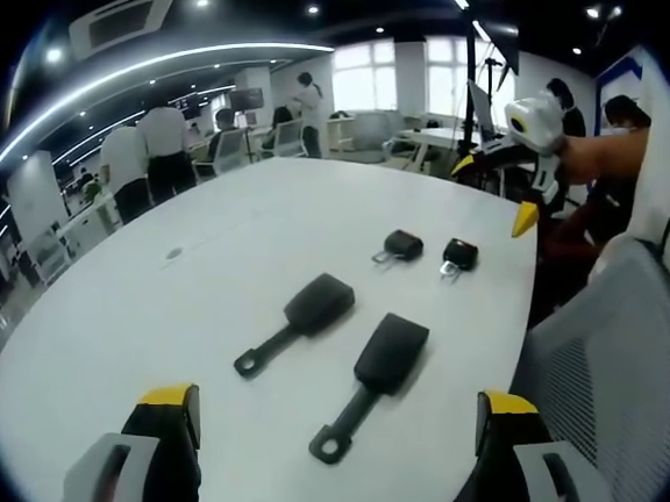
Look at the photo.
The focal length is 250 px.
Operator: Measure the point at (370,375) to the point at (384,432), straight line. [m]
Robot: Best guess: 0.054 m.
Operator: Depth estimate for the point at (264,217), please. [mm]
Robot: About 504 mm from the camera.
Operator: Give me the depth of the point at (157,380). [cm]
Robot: Roughly 19.5 cm.
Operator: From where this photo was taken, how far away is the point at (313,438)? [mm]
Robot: That's 159 mm.
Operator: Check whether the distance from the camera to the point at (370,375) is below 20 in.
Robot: yes
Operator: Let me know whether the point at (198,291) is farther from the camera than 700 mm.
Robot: no
